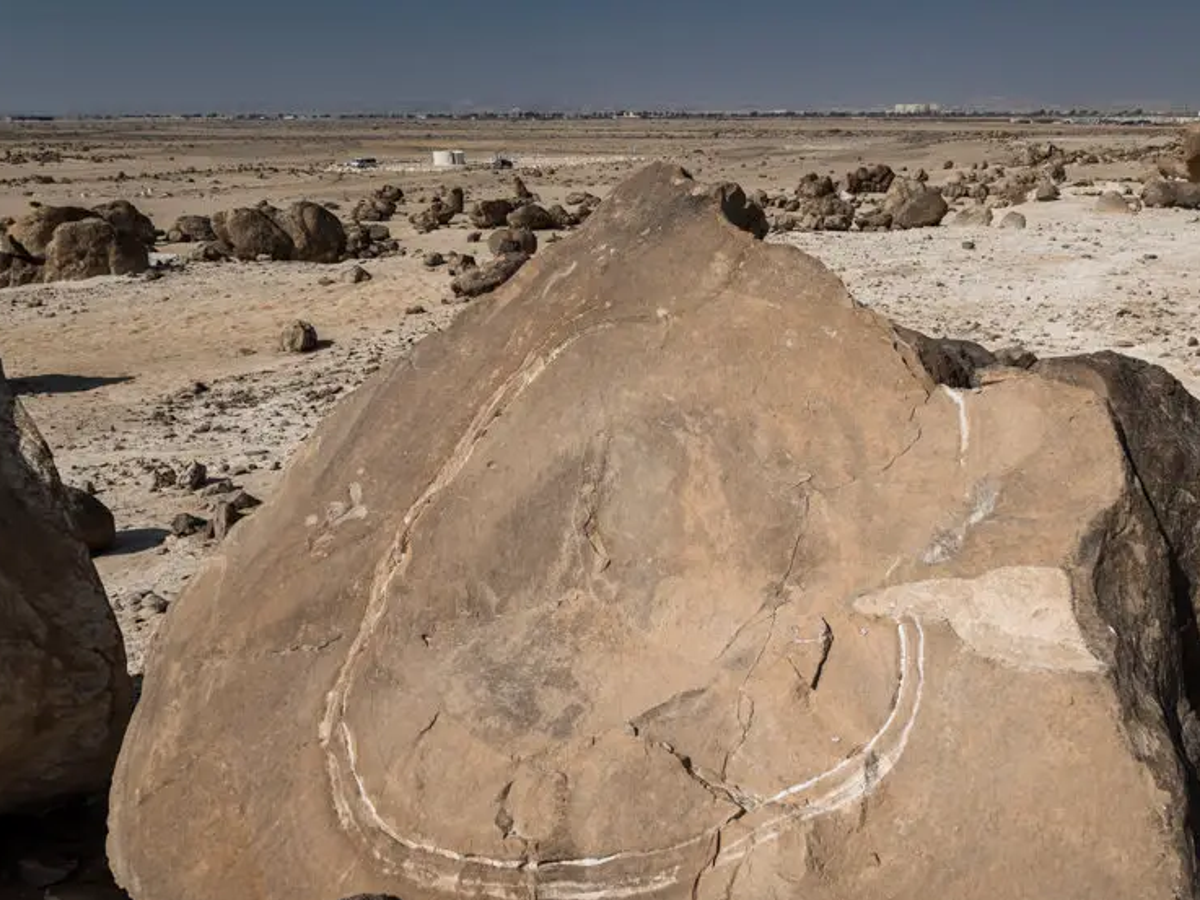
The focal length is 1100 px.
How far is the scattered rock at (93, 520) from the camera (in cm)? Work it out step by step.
Edge pixels: (70, 485), (98, 555)
Actual size ≈ 40.5 cm
Apparent size = √((98 − 70)² + (555 − 485)²) = 75 px
Depth = focal length × actual size / apparent size = 1100 × 40.5 / 75 = 594.0 cm
